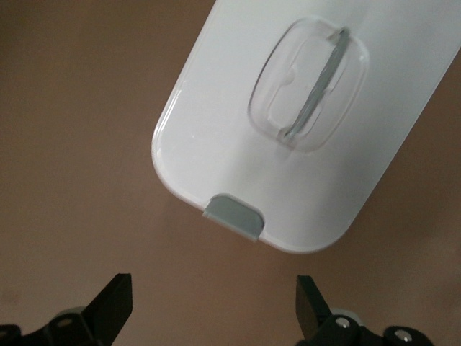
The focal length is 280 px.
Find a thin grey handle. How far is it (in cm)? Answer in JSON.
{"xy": [341, 35], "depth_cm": 26.7}
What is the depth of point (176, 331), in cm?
47.9
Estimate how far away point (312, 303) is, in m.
0.12
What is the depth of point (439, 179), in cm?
43.3
